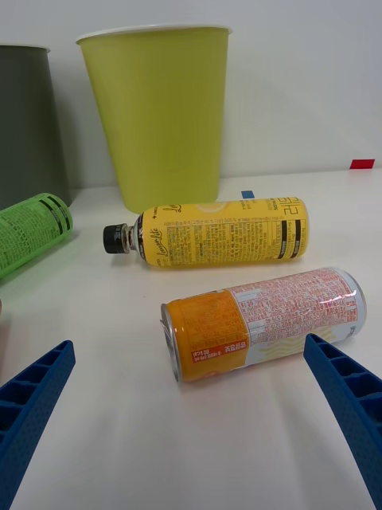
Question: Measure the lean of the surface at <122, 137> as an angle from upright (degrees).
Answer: 8°

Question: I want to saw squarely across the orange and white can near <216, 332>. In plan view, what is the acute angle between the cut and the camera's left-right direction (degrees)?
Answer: 77°

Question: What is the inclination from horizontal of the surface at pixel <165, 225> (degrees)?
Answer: 45°

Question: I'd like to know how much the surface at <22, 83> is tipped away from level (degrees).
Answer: 79°

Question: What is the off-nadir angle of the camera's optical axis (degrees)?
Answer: 60°

